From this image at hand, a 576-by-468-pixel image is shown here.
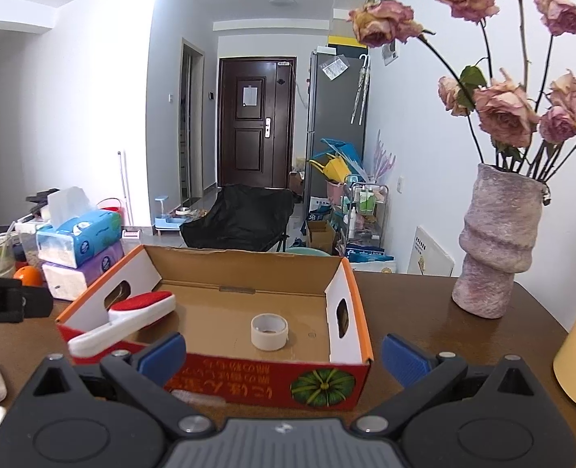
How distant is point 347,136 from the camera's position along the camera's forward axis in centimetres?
280.7

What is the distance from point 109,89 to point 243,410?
2.974m

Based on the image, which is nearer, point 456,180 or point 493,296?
point 493,296

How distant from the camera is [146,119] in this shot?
236.2 cm

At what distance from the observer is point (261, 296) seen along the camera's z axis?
0.458 meters

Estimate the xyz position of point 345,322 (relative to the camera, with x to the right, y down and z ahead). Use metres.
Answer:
(0.067, 0.102, 0.337)

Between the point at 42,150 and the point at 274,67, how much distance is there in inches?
131.53

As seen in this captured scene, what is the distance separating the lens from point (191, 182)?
150.21 inches

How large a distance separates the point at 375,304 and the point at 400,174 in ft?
4.764

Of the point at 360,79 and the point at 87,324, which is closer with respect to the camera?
the point at 87,324

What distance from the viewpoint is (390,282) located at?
1.725ft

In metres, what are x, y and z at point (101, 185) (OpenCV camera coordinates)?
(-1.810, -0.513, 2.534)

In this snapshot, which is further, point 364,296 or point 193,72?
point 193,72

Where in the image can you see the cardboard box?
(243, 267)

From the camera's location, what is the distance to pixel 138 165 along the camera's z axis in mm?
2484

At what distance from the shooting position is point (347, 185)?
210.6cm

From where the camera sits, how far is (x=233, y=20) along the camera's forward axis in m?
3.609

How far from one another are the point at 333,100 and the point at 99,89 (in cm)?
224.6

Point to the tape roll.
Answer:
[269, 331]
